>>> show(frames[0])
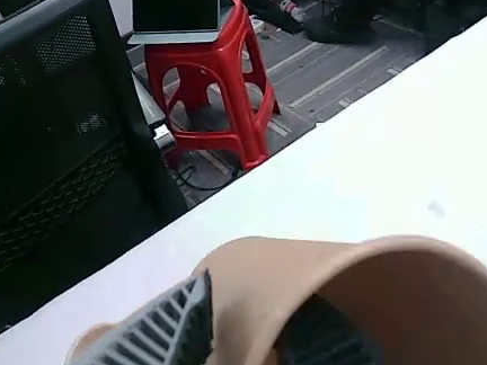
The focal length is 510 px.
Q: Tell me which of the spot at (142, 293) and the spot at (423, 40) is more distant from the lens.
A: Looks like the spot at (423, 40).
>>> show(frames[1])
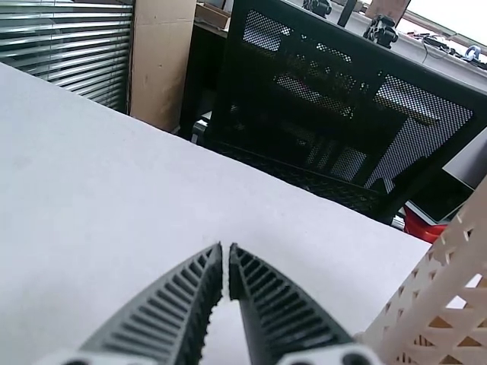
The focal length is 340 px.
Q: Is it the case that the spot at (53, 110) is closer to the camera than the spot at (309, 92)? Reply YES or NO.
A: YES.
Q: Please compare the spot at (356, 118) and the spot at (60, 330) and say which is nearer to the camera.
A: The spot at (60, 330) is nearer.
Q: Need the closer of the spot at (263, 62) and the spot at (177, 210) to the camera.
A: It looks like the spot at (177, 210) is nearer.
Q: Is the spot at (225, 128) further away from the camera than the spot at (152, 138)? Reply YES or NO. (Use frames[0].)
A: YES.
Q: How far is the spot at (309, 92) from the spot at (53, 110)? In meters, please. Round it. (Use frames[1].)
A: roughly 0.4 m
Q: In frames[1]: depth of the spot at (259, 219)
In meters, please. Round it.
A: About 0.3 m from the camera.
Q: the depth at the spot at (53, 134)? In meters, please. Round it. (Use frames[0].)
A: Around 0.6 m.
